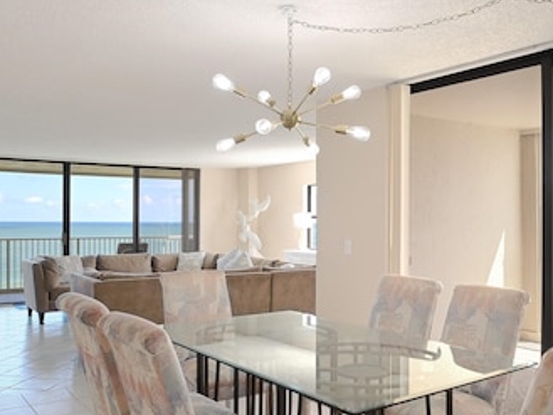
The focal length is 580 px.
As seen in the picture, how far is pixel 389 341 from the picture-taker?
2.73m

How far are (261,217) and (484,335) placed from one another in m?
7.90

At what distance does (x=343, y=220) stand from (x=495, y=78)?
1.53m

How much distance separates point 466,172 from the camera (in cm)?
505

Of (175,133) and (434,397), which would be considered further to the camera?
(175,133)

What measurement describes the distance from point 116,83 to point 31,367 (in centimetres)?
261

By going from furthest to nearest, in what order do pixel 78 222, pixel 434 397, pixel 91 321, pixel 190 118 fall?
1. pixel 78 222
2. pixel 190 118
3. pixel 434 397
4. pixel 91 321

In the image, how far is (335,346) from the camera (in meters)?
2.66

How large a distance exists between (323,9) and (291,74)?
1.30 meters

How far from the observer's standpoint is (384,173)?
13.9ft

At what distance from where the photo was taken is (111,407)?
2313mm

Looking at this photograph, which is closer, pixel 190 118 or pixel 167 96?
pixel 167 96

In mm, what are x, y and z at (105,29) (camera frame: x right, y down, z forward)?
(-893, -933, 3145)

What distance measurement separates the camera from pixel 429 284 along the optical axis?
3.17 meters

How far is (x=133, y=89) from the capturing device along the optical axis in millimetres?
4615

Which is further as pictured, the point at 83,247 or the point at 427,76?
the point at 83,247

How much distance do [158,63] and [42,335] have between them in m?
4.05

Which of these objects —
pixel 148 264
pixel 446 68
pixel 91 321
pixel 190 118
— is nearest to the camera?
pixel 91 321

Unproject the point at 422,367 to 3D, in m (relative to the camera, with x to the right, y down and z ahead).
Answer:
(0.59, 0.64, 2.29)

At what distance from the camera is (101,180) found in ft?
33.6

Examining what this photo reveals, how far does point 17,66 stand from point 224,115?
2.10m

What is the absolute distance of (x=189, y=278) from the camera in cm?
362

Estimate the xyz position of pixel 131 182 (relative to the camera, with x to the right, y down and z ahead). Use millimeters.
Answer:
(-2434, -424, 10091)
